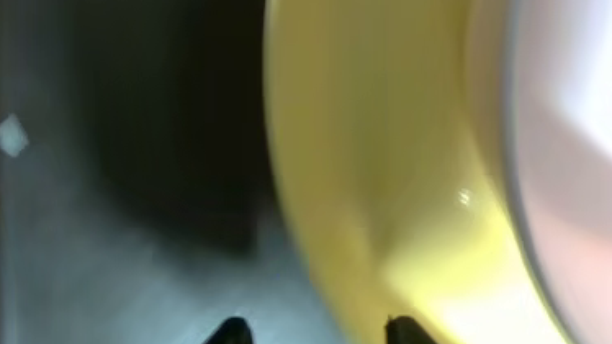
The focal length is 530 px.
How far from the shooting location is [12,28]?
0.327ft

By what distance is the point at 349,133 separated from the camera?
107 millimetres

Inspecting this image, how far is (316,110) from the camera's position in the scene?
4.16 inches

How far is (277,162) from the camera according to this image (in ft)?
0.355

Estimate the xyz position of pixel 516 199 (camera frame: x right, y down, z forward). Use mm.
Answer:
(43, 6, 109)

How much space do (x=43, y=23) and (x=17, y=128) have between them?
2.1cm

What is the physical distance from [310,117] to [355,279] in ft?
0.118

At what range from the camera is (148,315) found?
115mm

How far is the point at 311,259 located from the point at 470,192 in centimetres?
3.6

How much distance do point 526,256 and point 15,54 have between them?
11.0 cm

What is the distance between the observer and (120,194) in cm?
10.9

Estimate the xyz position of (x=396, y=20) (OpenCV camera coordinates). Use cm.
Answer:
(1.8, -2.9, 10.2)

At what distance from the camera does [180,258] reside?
0.370 ft

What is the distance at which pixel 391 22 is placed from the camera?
0.334ft

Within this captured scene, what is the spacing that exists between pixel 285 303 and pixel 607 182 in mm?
72

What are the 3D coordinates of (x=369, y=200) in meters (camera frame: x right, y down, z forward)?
(0.013, 0.006, 0.110)

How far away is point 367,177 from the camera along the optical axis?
109 mm
